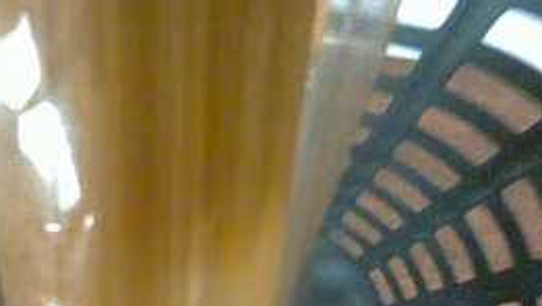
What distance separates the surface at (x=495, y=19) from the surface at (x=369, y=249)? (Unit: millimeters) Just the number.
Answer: 155
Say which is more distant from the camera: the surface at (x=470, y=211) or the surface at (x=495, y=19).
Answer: surface at (x=470, y=211)
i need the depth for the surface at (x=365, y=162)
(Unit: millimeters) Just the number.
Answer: 249
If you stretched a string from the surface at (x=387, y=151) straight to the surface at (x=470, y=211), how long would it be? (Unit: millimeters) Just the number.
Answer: 32
